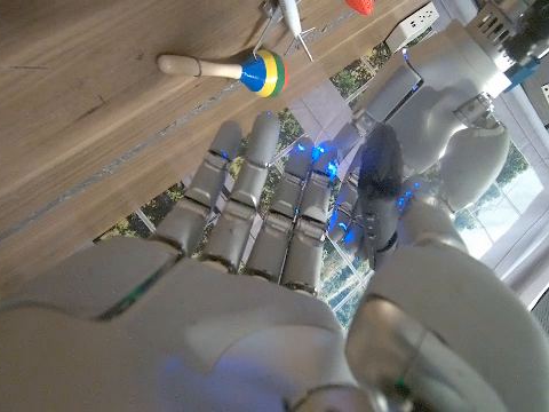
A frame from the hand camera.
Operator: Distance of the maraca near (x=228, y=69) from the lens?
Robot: 31.8 cm.
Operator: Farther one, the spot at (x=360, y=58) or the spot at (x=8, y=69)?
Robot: The spot at (x=360, y=58).
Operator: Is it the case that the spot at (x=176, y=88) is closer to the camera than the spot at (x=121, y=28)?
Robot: No.
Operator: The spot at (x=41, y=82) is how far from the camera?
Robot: 21.9 cm.
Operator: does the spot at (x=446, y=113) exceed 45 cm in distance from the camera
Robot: No.
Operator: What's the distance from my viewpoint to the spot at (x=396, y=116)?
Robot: 20.8 cm.
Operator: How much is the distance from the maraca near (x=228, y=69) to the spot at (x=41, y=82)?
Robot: 17.1 cm.
